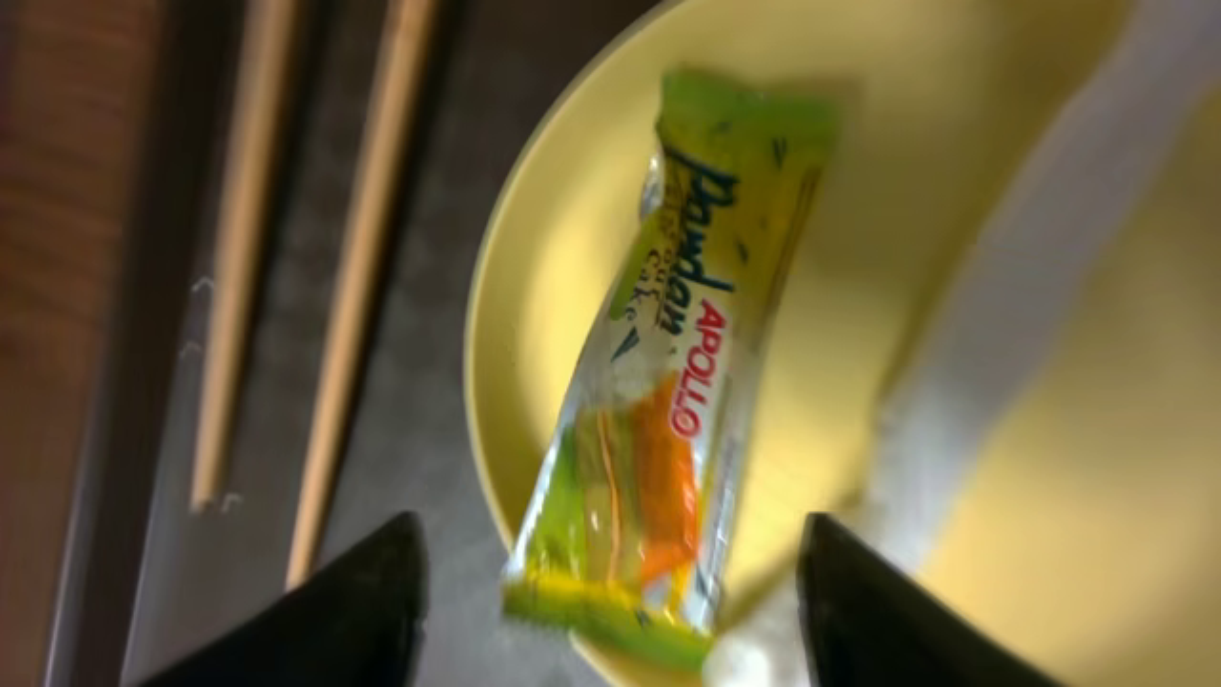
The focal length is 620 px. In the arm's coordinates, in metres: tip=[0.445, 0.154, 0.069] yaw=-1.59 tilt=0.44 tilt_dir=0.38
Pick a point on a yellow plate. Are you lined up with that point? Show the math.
Yellow plate: pixel (1078, 556)
Where the gripper would land: (645, 481)
Gap right in the image ≈ 0.101 m
Gap up in the image ≈ -0.016 m
Image right, in the arm's axes = (cos(yaw), sin(yaw)) = (cos(-1.59), sin(-1.59)) = (-0.019, -1.000)
Image up, in the arm's axes = (-sin(yaw), cos(yaw)) = (1.000, -0.019)
Move = gap right × image right + gap up × image up = 0.101 × (-0.019, -1.000) + (-0.016) × (1.000, -0.019) = (-0.018, -0.101) m
Target = tip + move = (0.445, 0.154) + (-0.018, -0.101) = (0.427, 0.053) m
Length of the move = √((-0.018)² + (-0.101)²) = 0.103 m
Lined up (within 0.02 m)? 0.103 ≥ 0.02, so no
